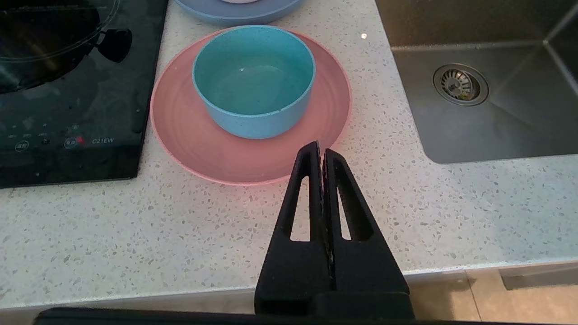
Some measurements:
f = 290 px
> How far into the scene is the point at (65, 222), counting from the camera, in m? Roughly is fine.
0.28 meters
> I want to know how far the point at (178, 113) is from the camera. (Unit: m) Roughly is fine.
0.32 meters
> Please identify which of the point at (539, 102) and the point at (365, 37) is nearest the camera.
the point at (365, 37)
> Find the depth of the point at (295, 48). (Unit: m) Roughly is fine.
0.31 meters
